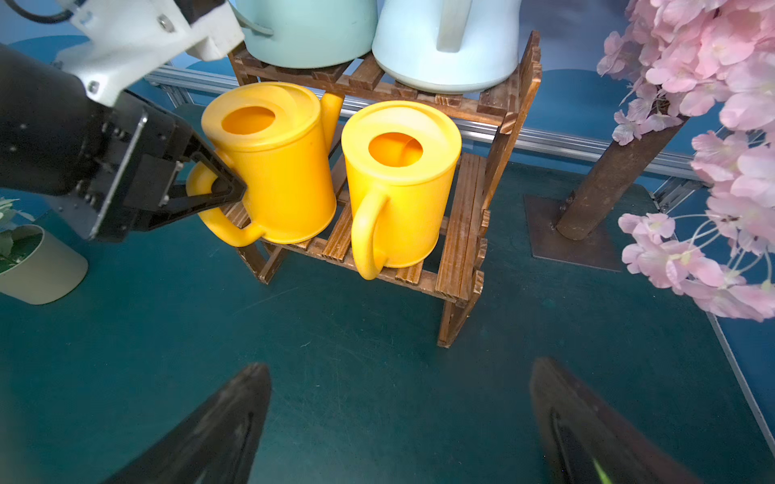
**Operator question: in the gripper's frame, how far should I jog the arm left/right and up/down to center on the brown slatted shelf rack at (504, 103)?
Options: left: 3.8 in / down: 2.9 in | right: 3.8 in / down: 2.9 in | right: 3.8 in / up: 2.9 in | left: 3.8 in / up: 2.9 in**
right: 3.8 in / up: 2.9 in

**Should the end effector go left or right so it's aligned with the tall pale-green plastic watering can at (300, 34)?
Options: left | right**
left

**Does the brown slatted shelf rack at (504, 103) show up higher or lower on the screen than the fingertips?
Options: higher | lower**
higher

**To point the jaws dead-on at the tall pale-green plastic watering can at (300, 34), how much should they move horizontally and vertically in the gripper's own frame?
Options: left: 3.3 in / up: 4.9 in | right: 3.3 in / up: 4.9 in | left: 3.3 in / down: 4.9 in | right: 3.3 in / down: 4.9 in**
left: 3.3 in / up: 4.9 in

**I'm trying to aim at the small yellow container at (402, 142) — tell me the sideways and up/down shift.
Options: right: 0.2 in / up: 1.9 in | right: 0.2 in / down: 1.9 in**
right: 0.2 in / up: 1.9 in

